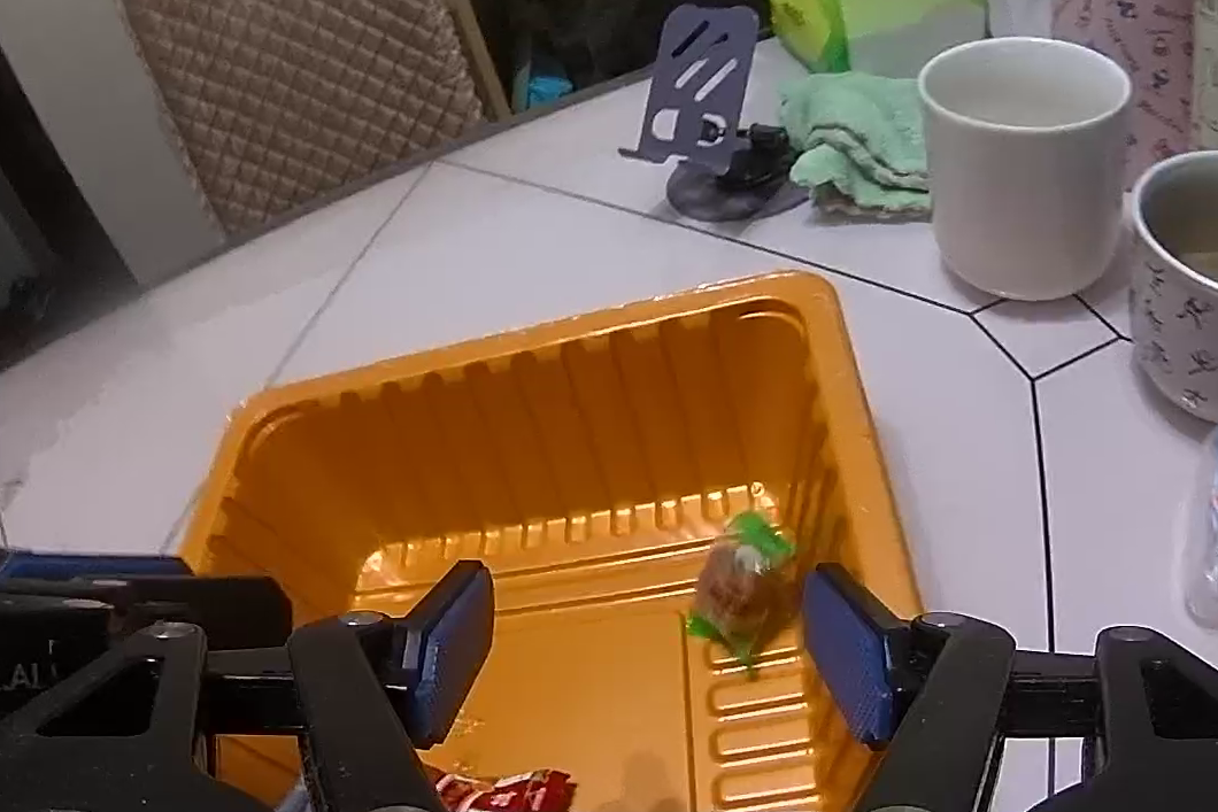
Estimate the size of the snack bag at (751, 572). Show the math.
Real size ≈ 3.8 cm
Edges: (713, 640), (776, 531)
Size in the image = √((776 - 713)² + (640 - 531)²) = 126 px
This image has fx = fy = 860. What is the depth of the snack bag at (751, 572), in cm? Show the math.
Depth = focal length × real size / size in the image = 860 × 3.8 / 126 = 25.9 cm
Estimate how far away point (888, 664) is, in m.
0.094
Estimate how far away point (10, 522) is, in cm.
40.4
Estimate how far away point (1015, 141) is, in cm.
26.9
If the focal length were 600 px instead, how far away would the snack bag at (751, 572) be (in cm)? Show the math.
Depth = focal length × real size / size in the image = 600 × 3.8 / 126 = 18.1 cm
